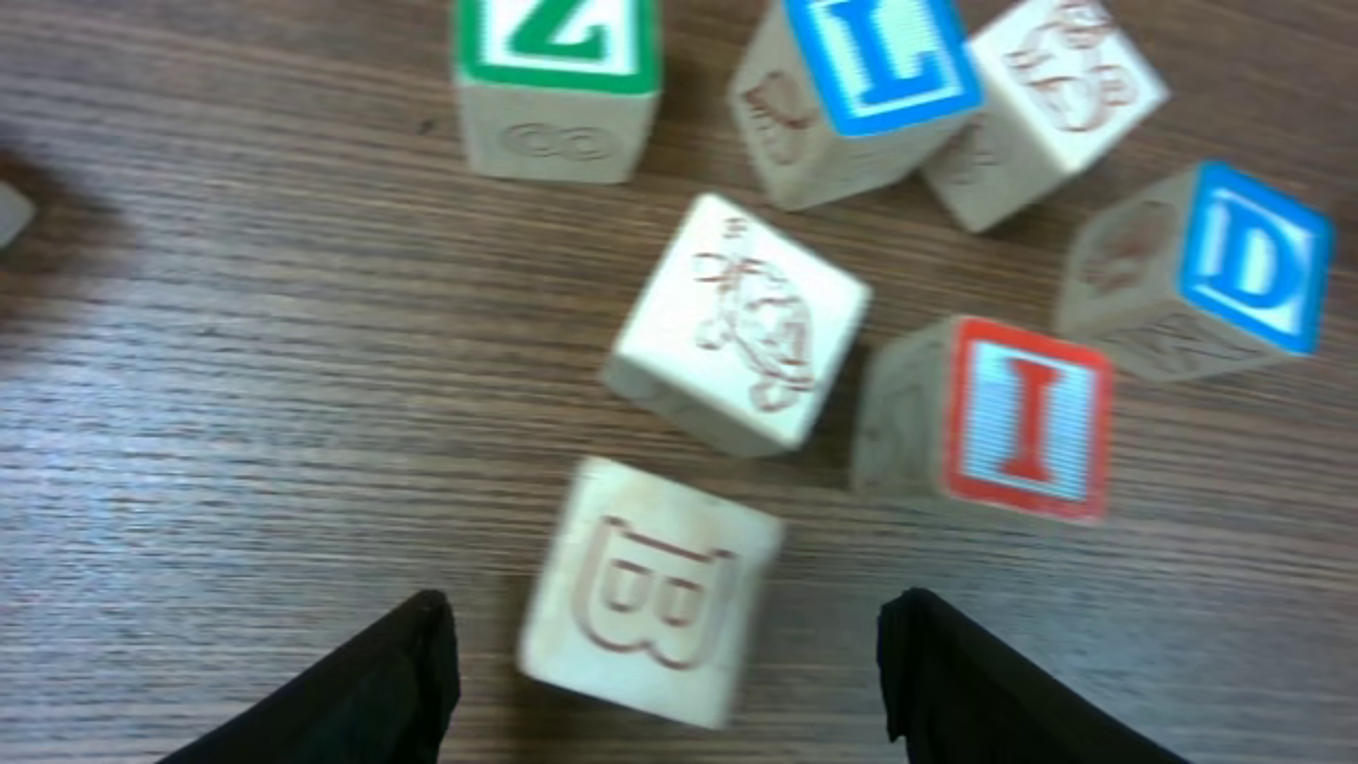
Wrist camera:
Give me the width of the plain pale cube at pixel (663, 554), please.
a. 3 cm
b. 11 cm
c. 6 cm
a. 3 cm
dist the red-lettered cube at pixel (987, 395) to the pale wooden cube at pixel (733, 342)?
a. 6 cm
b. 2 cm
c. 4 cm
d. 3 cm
c. 4 cm
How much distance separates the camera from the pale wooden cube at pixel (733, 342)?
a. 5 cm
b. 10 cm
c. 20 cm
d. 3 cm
b. 10 cm
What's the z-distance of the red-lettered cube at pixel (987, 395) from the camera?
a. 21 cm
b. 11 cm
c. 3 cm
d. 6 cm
b. 11 cm
